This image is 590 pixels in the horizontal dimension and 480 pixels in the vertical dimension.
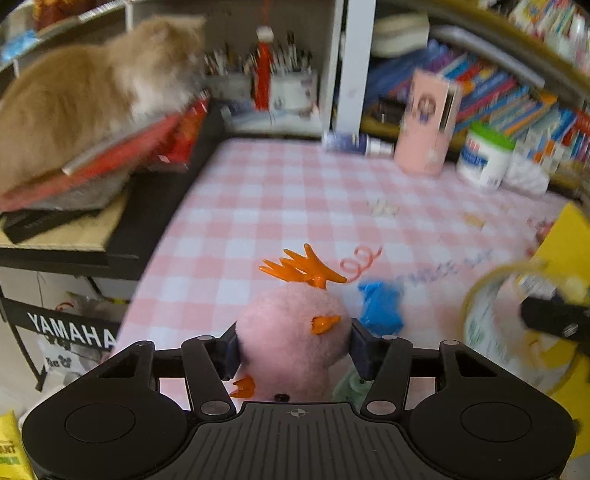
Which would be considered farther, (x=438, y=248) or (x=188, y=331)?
(x=438, y=248)

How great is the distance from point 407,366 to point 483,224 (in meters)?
0.35

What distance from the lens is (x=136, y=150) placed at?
11.08 inches

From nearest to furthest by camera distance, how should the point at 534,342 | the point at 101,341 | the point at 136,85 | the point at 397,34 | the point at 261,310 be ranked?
the point at 261,310 < the point at 534,342 < the point at 136,85 < the point at 397,34 < the point at 101,341

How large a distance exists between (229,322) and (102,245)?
6.50 inches

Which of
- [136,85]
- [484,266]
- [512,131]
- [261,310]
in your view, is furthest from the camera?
[512,131]

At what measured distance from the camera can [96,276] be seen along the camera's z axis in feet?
0.85

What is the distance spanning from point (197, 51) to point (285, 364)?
1.533 feet

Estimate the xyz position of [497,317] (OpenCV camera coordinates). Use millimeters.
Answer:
(199, 73, 219)

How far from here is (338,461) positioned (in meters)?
0.04

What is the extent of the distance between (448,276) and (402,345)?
204 mm

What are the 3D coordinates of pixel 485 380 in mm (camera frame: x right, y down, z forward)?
(54, 39, 60)

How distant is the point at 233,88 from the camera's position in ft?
1.85

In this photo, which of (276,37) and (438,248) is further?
(276,37)

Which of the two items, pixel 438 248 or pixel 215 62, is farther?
pixel 215 62

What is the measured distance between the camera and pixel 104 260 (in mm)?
250

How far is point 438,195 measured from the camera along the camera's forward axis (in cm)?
37.7

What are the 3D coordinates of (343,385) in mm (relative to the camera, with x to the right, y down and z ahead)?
(30, 91, 160)

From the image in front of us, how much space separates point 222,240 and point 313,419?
23.9 cm

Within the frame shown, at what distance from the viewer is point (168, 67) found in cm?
33.1

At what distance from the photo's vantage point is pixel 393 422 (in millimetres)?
51

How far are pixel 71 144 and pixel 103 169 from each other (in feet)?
0.32

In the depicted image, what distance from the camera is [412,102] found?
366 millimetres
